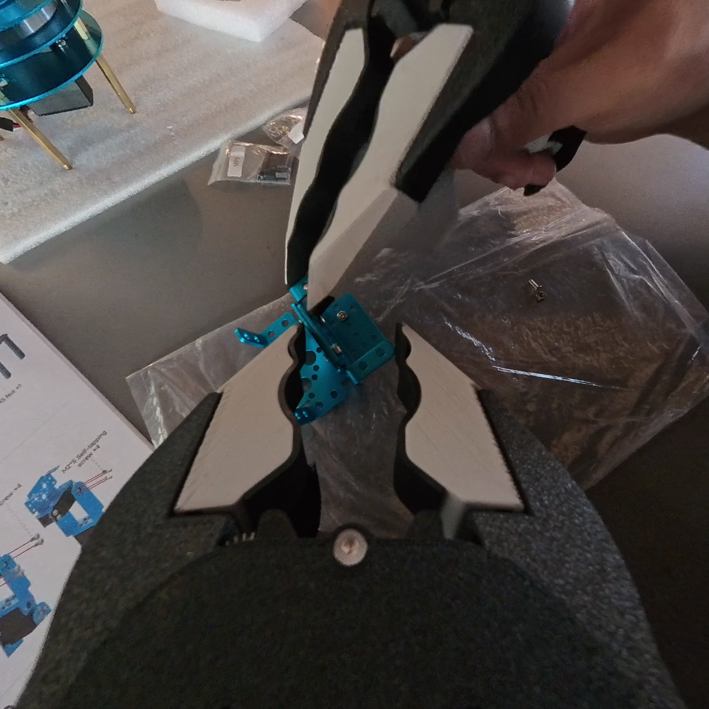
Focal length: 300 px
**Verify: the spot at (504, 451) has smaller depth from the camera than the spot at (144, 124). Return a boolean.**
True

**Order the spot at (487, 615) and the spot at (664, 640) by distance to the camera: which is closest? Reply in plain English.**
The spot at (487, 615) is nearer the lens.

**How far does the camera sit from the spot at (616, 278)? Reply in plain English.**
Approximately 19 centimeters.

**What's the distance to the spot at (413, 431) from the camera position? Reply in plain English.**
Roughly 8 centimeters from the viewpoint.

